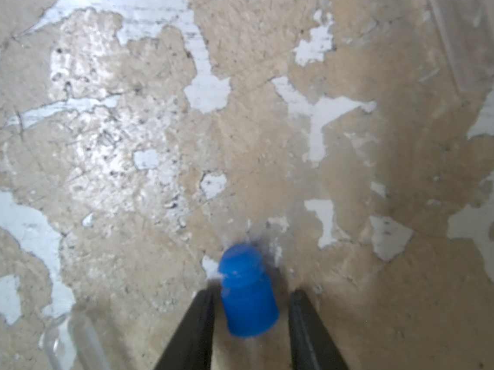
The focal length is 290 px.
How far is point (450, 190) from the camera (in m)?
0.095
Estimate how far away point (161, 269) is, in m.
0.096
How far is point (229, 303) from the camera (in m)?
0.087
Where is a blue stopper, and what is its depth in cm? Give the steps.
Pixel: (250, 308)
Opposite edges: (221, 296), (271, 284)
Apparent span = √((271 - 221)² + (296 - 284)²) = 51 px
Physical span ≈ 1.5 cm
Distance = focal length × physical span / apparent span = 290 × 1.5 / 51 = 8.5 cm
